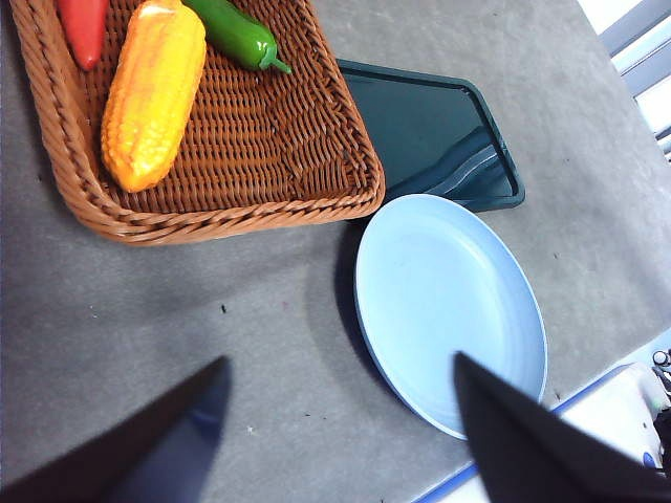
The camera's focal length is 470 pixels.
| measured distance the surface at (542,455) to the surface at (82,314) | 242mm |
| the surface at (646,446) distance from viewpoint | 476mm |
| far object the surface at (155,423) vs the surface at (82,314) | the surface at (82,314) |
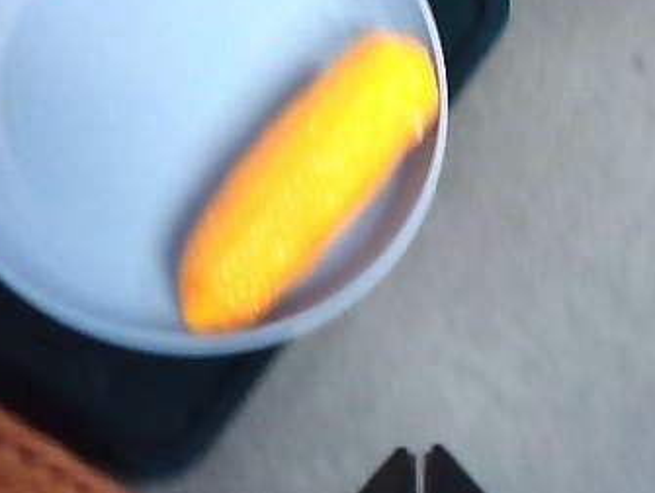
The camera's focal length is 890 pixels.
| measured distance the surface at (223,214) to the surface at (534,94) | 163mm |
| the surface at (90,90) distance from viewpoint | 377mm |
